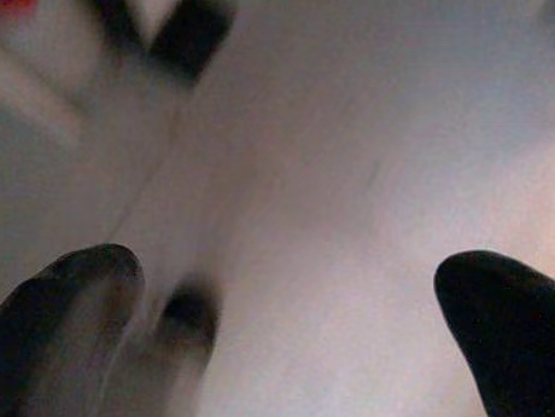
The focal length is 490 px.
Camera distance of the surface at column 533, row 354?
(A) 11.7 inches
(B) 1.5 inches
(C) 5.8 inches
(D) 2.9 inches
=> D
Camera distance of the surface at column 171, row 184?
(A) 35.0 inches
(B) 23.7 inches
=> B
Camera distance of the surface at column 208, row 249?
(A) 73.2 inches
(B) 42.8 inches
(C) 25.1 inches
(D) 14.7 inches
=> C
Camera distance of the surface at column 169, row 201?
(A) 23.9 inches
(B) 85.2 inches
(C) 45.1 inches
=> A
Camera distance of the surface at column 27, row 353?
(A) 9.8 inches
(B) 2.4 inches
(C) 4.9 inches
(D) 1.2 inches
=> B
